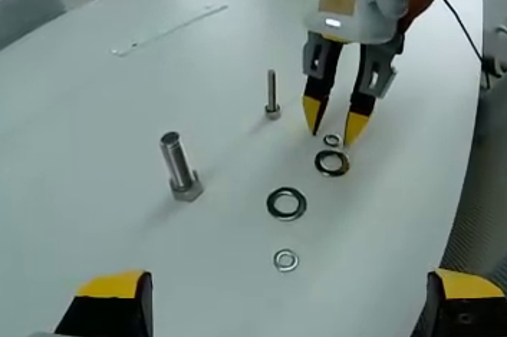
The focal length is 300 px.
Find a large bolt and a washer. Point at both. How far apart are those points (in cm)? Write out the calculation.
Large bolt: pixel (185, 184), depth ≈ 26.4 cm
Washer: pixel (279, 194), depth ≈ 27.8 cm
Gap across the image ≈ 8.5 cm
Depth gap = 27.8 - 26.4 = 1.4 cm
Distance = sqrt(gap across the image^2 + depth gap^2) = sqrt(8.5^2 + 1.4^2) = 8.6 cm
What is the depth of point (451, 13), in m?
0.760
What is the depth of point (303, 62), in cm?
29.3
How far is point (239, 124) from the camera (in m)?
0.352
